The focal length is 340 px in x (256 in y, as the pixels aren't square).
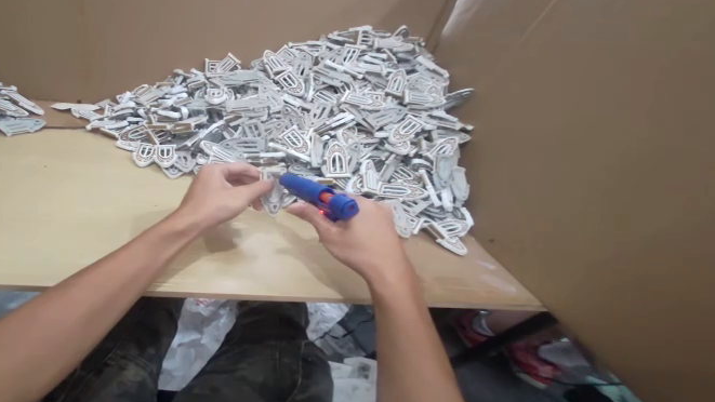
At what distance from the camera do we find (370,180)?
0.586 metres

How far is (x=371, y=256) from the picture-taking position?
1.101 feet

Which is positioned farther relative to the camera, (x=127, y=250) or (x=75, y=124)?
(x=75, y=124)

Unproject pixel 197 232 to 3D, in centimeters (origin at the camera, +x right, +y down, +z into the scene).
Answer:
(-15.1, 4.2, 30.6)

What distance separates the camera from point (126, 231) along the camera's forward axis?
0.342m

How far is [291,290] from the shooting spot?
0.373 metres

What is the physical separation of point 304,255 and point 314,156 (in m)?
0.214

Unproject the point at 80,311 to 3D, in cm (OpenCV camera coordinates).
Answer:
(-20.5, 11.4, 21.1)

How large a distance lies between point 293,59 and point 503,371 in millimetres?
1461

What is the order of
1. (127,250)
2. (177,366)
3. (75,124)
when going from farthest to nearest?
1. (177,366)
2. (75,124)
3. (127,250)

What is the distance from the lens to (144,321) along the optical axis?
380mm

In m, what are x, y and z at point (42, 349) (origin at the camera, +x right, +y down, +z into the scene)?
(-0.212, 0.139, 0.182)

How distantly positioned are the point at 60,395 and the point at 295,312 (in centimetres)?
40.9

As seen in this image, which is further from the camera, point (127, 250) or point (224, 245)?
point (224, 245)

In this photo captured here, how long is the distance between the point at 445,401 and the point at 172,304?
1.165 feet

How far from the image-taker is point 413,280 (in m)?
0.342

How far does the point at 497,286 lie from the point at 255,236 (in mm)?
330

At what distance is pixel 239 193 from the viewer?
335 millimetres

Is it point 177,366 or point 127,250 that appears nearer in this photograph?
point 127,250

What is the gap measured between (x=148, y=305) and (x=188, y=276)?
0.153 metres

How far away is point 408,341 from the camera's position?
12.59 inches

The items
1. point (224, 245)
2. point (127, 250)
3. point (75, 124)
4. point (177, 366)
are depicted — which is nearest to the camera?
point (127, 250)

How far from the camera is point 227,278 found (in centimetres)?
34.8
